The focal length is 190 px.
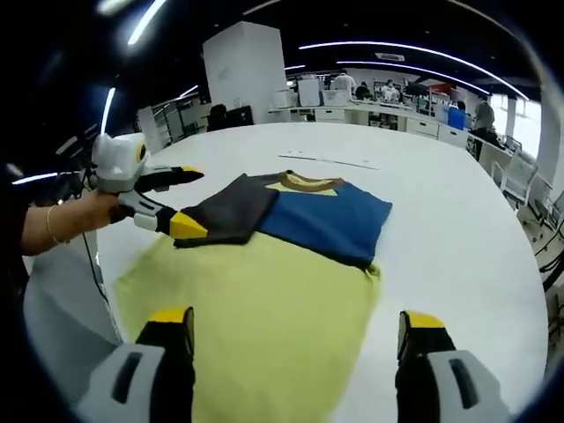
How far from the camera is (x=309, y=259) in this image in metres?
0.224

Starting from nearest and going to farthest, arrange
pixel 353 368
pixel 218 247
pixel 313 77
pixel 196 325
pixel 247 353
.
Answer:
pixel 353 368, pixel 247 353, pixel 196 325, pixel 218 247, pixel 313 77

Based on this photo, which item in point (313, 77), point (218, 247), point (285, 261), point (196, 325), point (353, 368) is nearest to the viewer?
point (353, 368)

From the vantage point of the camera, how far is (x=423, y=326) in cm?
6.8

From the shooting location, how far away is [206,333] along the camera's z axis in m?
0.156

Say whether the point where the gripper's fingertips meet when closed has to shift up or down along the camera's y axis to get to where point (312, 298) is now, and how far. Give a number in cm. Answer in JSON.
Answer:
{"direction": "down", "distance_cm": 2.2}

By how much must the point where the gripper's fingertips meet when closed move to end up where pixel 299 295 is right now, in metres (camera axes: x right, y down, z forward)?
(-0.004, 0.020, 0.059)

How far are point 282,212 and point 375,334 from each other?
0.218 metres

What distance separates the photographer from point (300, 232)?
25.8cm

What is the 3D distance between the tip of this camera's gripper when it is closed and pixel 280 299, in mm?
66

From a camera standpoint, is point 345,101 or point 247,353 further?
point 345,101

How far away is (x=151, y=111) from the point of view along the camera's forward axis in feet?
12.496

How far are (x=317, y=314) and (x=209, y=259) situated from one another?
163 mm

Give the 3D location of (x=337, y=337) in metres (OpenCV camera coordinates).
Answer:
(0.042, 0.105, 0.145)

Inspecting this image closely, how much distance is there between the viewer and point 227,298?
0.190m

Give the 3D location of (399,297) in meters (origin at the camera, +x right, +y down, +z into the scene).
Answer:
(0.116, 0.079, 0.166)

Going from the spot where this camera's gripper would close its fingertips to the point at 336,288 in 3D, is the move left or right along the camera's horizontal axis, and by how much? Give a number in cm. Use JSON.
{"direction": "right", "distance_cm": 3.6}

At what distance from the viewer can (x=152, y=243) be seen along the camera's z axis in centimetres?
28.2

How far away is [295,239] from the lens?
0.818 ft

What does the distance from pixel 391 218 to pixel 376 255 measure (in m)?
0.085

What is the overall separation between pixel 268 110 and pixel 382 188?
111.76 inches

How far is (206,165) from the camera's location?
23.30 inches

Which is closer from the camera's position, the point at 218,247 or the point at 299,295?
the point at 299,295

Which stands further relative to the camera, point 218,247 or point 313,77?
point 313,77

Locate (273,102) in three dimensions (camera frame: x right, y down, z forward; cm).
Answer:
(-26.8, -178.5, 229.0)

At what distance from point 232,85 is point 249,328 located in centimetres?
328.9

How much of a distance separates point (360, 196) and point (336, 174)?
0.379 ft
